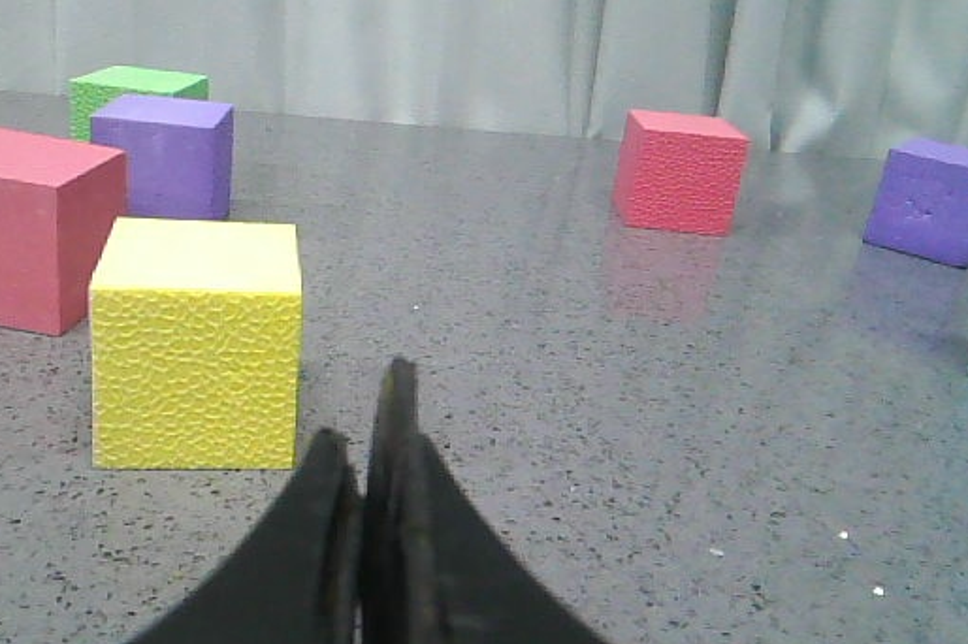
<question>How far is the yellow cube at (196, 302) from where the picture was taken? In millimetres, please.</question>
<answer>263 millimetres.</answer>
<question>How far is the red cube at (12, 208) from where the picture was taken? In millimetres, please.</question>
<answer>341 millimetres.</answer>
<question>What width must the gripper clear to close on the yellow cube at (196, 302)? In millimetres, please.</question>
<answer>59 millimetres.</answer>
